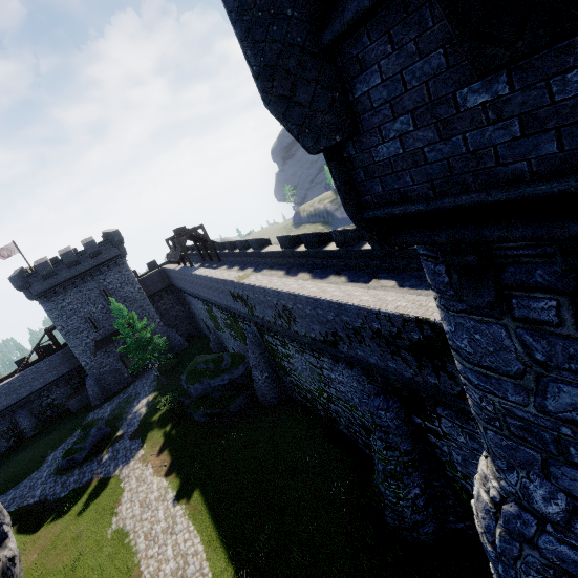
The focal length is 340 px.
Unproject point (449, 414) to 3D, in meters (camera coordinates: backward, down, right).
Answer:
(-10.96, 3.89, 4.96)

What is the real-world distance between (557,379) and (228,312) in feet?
82.6

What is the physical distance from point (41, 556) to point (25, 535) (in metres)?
3.47

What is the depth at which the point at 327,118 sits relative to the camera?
326cm

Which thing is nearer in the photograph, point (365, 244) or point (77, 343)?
point (365, 244)

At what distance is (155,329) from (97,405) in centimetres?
1044

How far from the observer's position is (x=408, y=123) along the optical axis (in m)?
2.84

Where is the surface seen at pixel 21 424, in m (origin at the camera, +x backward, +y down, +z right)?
(-37.95, 15.55, -30.92)

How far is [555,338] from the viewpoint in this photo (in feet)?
11.2

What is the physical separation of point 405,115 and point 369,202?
1.01 metres

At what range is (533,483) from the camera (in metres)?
4.65

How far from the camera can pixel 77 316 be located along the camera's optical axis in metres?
37.4

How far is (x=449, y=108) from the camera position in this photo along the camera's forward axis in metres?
2.53

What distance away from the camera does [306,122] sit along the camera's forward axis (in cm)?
331

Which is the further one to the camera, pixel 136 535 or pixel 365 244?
pixel 136 535

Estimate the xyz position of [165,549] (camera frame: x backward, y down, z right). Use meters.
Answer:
(-17.98, 13.57, -6.54)

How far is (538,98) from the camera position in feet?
6.89

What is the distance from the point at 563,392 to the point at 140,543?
74.9 feet

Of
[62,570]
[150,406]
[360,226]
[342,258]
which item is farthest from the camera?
[150,406]

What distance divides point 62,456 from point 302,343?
2629 centimetres

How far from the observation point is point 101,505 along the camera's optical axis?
2302 centimetres

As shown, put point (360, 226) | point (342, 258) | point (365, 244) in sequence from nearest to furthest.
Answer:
point (360, 226)
point (365, 244)
point (342, 258)

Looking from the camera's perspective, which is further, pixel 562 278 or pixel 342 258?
pixel 342 258
